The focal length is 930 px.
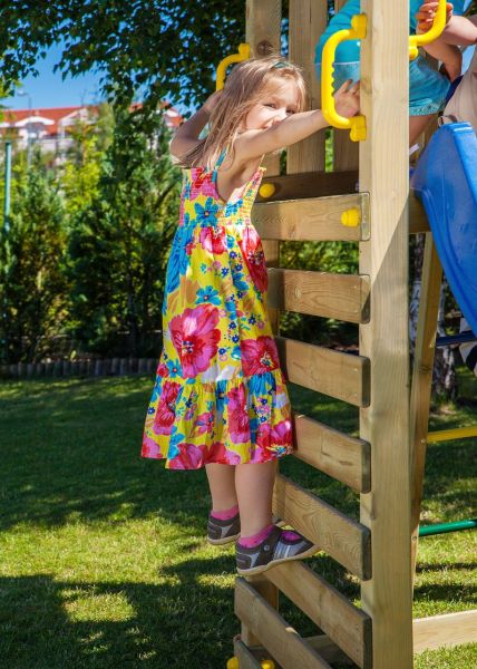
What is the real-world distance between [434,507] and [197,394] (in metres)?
2.68

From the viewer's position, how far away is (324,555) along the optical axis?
4.09 m

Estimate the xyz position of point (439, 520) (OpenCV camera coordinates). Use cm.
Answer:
(100, 92, 462)

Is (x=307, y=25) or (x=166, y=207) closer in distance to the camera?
(x=307, y=25)

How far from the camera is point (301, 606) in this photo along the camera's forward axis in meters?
2.67

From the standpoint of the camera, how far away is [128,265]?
10.4m

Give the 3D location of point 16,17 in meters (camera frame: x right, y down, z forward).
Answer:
(-1.54, -2.20, 6.44)

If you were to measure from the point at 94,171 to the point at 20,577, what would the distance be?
1153cm

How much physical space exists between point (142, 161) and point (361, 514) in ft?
27.2

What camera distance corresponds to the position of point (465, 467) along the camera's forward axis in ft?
18.5

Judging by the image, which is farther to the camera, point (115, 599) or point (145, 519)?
point (145, 519)

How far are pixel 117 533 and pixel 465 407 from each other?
366cm

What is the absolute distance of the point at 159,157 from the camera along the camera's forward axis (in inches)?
405

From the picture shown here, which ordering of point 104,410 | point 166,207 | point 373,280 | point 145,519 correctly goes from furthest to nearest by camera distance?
point 166,207, point 104,410, point 145,519, point 373,280

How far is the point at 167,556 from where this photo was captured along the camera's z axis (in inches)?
165

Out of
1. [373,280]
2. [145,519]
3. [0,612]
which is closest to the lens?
[373,280]

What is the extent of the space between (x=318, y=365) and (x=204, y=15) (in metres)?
4.73

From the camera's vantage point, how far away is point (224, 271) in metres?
2.52

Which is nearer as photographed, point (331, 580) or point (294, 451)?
point (294, 451)

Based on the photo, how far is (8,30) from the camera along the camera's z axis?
6711 mm

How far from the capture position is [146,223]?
404 inches

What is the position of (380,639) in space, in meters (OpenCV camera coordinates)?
(0.33, 0.71, 2.17)

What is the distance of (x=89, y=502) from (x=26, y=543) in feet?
2.55
